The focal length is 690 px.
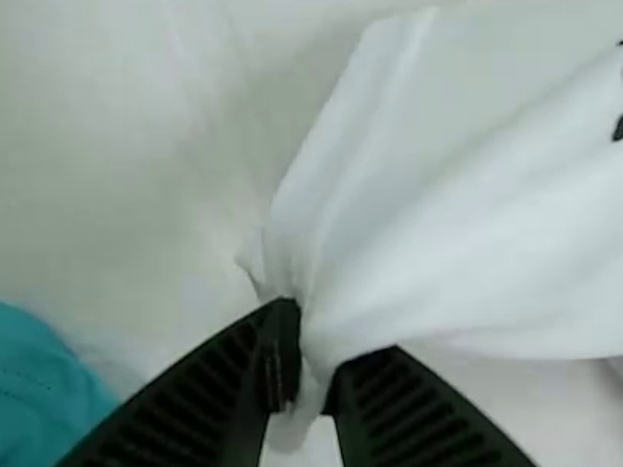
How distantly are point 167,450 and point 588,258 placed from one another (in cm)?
9.4

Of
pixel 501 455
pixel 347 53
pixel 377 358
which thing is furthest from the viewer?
pixel 347 53

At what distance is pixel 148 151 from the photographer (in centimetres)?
21.8

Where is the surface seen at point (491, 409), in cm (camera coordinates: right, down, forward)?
(5.3, 5.2, 20.5)

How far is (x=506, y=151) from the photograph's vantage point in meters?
0.139

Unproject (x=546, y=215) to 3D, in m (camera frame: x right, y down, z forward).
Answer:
(0.048, -0.004, 0.139)

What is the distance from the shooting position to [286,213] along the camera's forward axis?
0.150m

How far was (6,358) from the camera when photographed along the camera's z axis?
208 mm

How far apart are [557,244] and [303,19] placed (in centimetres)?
10.3

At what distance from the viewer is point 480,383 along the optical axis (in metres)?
0.205

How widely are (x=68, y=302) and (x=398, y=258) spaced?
0.138 meters

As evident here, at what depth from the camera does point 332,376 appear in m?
0.122

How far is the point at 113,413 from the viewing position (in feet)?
0.329

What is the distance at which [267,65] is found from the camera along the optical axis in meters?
0.205

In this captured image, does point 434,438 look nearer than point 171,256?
Yes

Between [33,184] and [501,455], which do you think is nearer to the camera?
[501,455]

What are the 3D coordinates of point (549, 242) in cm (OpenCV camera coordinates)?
(4.9, 0.2, 14.0)

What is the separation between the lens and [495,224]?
0.452 feet

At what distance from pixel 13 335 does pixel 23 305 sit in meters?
0.023

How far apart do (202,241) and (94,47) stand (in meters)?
0.068

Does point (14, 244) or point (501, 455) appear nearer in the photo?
point (501, 455)

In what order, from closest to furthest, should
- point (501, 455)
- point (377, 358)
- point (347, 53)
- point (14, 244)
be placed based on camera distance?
point (501, 455) → point (377, 358) → point (347, 53) → point (14, 244)

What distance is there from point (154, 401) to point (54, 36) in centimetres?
15.5
